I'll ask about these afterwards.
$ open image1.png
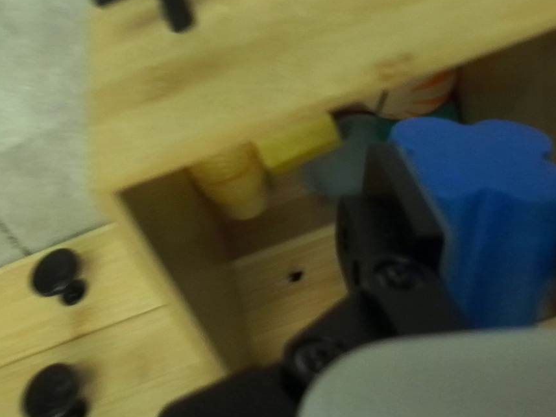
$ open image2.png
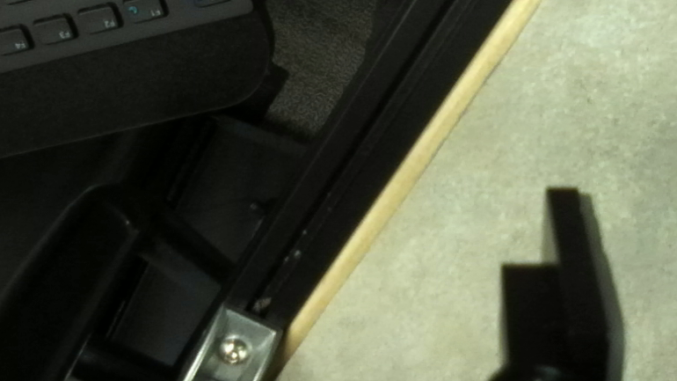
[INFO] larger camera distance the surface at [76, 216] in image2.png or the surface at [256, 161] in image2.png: the surface at [256, 161] in image2.png
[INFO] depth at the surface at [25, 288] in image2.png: 34.8 cm
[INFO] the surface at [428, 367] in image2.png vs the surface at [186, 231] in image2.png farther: the surface at [186, 231] in image2.png
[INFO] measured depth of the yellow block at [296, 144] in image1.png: 34.2 cm
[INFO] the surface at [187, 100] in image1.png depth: 22.0 cm
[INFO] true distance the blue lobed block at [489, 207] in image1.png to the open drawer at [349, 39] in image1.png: 8.6 cm
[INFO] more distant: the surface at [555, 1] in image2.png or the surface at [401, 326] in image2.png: the surface at [401, 326] in image2.png
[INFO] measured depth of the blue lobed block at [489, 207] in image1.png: 15.3 cm
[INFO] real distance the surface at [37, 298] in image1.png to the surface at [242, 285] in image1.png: 12.1 cm
